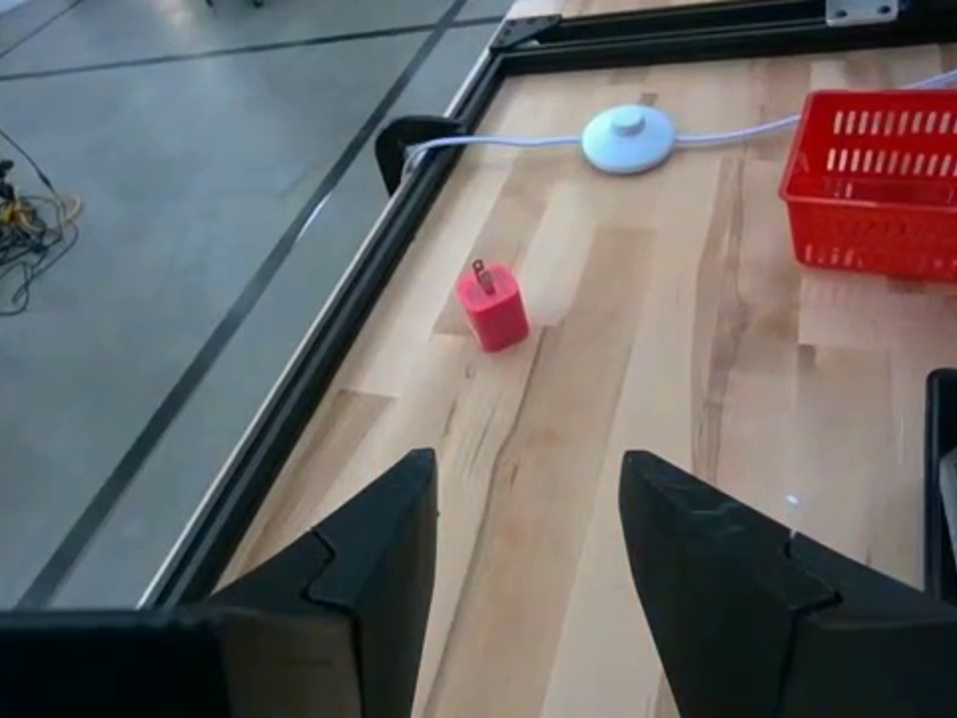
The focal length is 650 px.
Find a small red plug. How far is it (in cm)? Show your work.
Location: (493, 306)
Endpoints: (475, 262), (512, 346)
Apparent span = √((512 - 475)² + (346 - 262)²) = 92 px
Actual span ≈ 5.7 cm
Depth = focal length × actual span / apparent span = 650 × 5.7 / 92 = 40.3 cm
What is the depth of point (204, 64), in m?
3.509
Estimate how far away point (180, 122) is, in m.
3.092
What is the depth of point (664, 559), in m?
0.086
